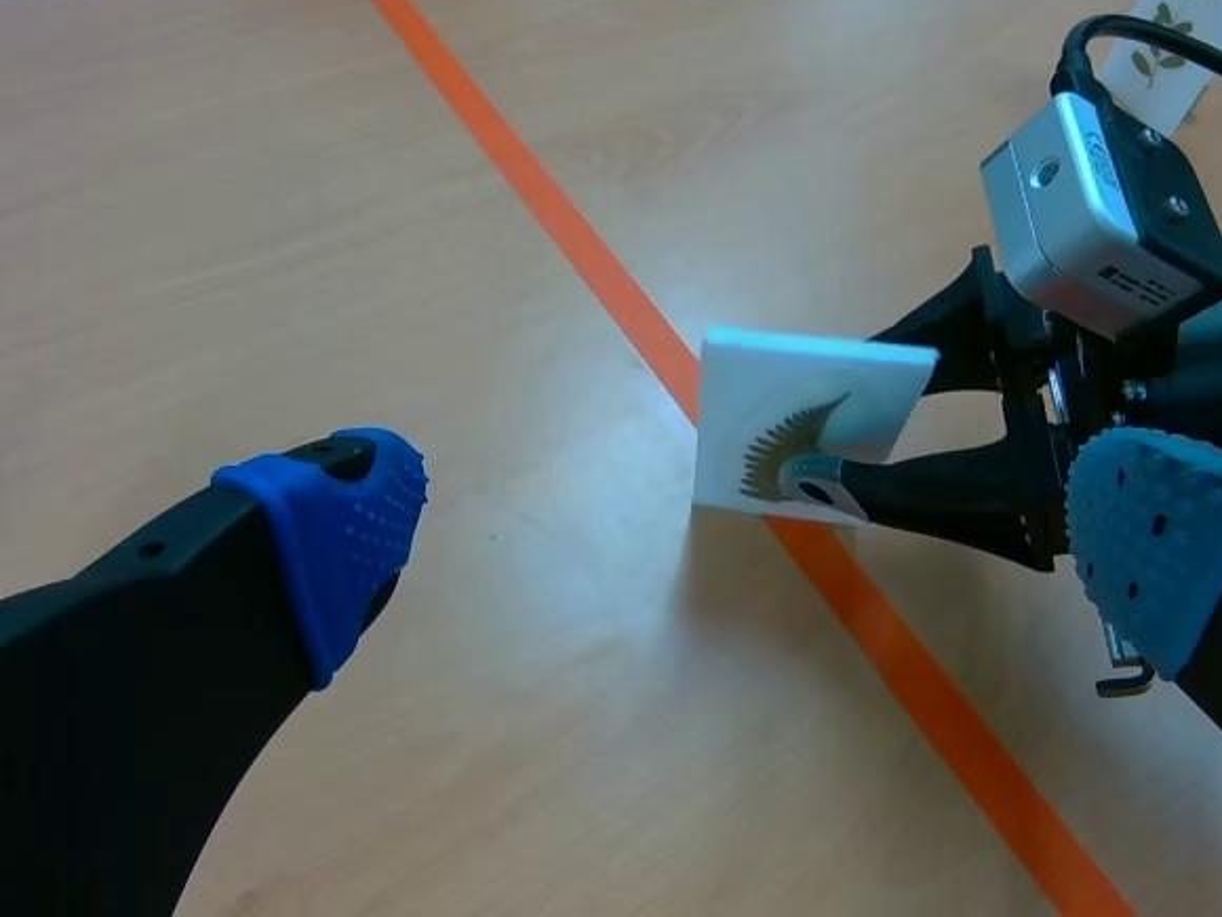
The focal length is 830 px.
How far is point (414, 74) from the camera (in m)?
0.42
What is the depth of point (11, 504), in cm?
28.9
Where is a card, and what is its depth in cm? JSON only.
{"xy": [780, 395], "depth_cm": 24.3}
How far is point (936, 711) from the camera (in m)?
0.27
